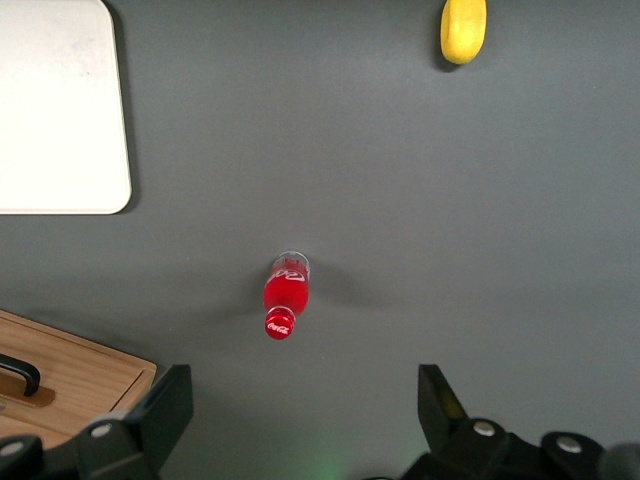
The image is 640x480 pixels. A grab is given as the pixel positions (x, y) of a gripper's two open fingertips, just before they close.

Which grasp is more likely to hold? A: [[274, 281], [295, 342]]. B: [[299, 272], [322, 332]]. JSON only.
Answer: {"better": "A", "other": "misses"}

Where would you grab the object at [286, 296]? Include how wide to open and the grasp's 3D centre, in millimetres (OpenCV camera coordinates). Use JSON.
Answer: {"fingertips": [[249, 296], [316, 322]], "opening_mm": 74, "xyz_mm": [-42, 71, 394]}

